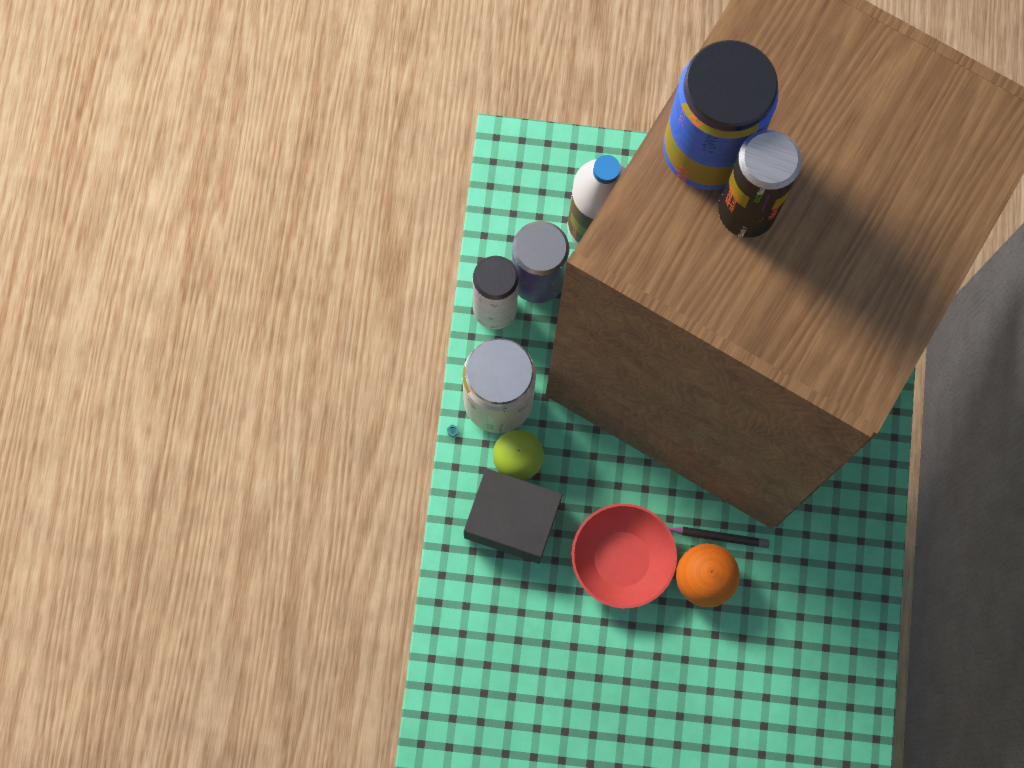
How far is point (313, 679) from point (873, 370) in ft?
4.517

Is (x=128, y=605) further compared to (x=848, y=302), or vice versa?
(x=128, y=605)

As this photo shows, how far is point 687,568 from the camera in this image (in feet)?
6.341

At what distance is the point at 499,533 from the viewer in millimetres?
1939

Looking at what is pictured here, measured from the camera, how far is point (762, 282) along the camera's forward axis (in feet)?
5.015

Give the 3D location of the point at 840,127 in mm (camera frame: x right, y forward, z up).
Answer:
(304, 1566, 237)

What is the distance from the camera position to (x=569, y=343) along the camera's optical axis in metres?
1.769

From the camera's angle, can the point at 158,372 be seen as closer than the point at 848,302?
No

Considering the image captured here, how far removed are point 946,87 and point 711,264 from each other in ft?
0.932

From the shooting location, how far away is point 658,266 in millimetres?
1530

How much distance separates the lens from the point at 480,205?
2.094 m

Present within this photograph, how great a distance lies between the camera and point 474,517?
194.3cm

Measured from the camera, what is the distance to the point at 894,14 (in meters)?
2.927

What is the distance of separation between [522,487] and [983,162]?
26.02 inches

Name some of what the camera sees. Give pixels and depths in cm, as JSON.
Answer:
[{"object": "jar", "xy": [498, 385], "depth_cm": 189.1}]

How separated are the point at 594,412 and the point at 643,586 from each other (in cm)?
21.1

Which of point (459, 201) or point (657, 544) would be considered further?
point (459, 201)

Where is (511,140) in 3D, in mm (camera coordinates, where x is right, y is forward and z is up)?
(-1, 2115, 304)
